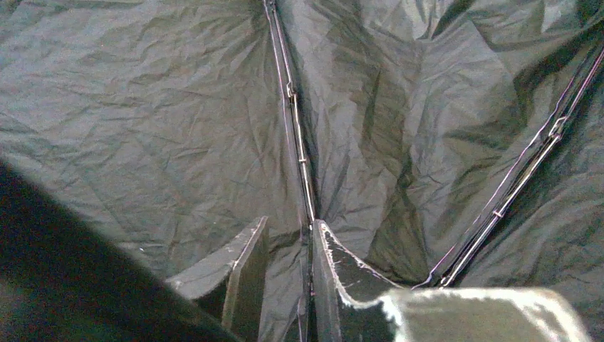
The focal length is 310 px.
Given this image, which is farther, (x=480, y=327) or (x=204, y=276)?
(x=204, y=276)

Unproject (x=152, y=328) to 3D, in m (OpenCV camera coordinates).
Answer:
(-0.021, 0.022, 0.042)

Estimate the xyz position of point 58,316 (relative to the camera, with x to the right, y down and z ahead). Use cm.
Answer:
(-2.5, 1.5, 3.1)

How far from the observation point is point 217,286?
69 mm

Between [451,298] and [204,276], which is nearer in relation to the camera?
[451,298]

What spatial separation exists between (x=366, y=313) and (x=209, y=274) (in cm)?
5.0

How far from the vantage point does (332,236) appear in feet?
0.370

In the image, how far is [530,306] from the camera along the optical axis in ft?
0.104

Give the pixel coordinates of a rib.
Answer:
(299, 143)

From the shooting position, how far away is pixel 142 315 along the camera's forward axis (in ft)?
0.130

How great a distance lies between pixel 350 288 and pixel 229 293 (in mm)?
28

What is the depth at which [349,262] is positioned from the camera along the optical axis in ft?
0.296

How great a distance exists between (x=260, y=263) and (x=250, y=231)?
0.044 feet

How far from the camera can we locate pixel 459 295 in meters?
0.033

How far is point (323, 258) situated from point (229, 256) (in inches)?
1.13

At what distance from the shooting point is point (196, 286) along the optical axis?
0.069 meters

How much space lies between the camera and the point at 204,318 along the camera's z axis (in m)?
0.053
